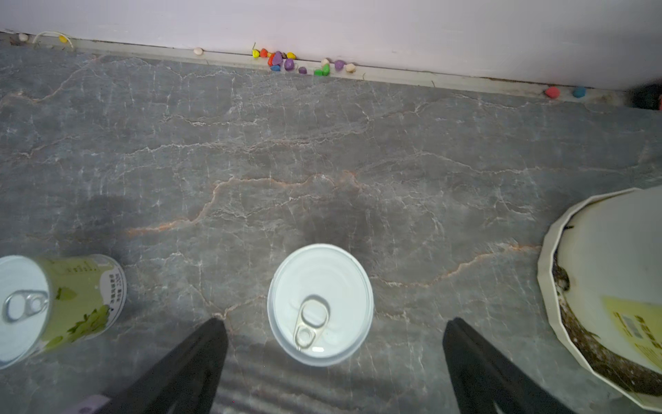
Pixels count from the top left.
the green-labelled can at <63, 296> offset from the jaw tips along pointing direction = 3 inches.
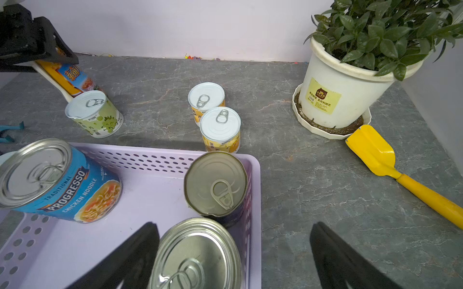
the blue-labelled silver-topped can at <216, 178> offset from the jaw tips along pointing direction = 4 inches.
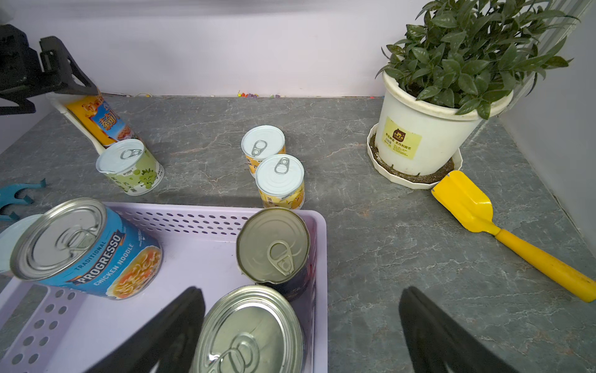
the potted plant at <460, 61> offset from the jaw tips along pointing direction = 8 inches.
